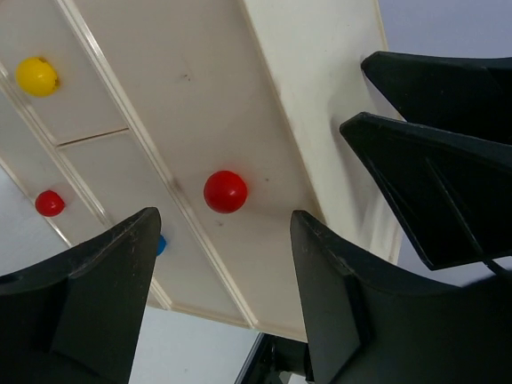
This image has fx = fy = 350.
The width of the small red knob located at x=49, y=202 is 19 millimetres.
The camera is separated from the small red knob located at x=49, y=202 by 237 millimetres.
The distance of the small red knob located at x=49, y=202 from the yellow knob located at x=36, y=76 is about 106 millimetres.
